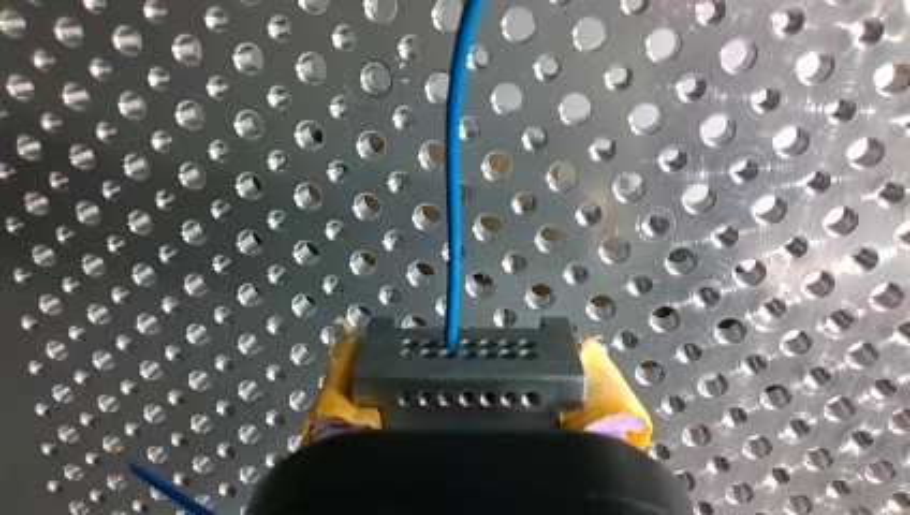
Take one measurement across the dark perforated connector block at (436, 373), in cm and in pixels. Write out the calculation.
Real span ≈ 4.1 cm
Edge pixels: (355, 373), (582, 373)
Span in pixels = 582 - 355 = 227 px
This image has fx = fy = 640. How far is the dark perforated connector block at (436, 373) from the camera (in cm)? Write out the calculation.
Distance = focal length × real span / span in pixels = 640 × 4.1 / 227 = 11.6 cm
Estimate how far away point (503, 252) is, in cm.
20.8
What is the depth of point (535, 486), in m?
0.08
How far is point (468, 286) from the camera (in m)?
0.22
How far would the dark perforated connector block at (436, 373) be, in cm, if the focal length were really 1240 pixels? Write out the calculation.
Distance = focal length × real span / span in pixels = 1240 × 4.1 / 227 = 22.4 cm
